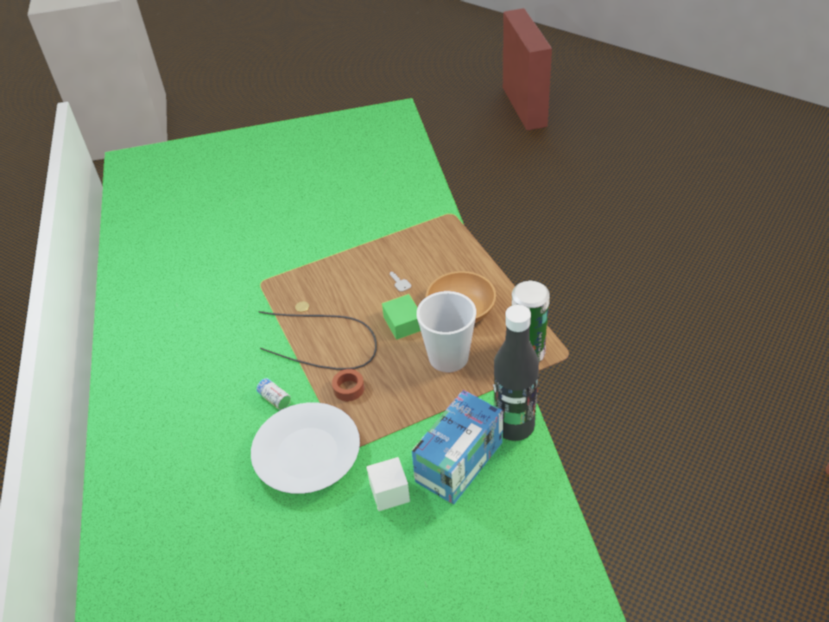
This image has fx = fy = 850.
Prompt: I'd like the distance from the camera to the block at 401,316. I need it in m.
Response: Maybe 1.35 m.

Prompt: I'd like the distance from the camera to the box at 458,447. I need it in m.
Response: Maybe 1.12 m.

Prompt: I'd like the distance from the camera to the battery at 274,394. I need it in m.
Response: Maybe 1.27 m.

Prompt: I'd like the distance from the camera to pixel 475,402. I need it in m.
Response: Maybe 1.17 m.

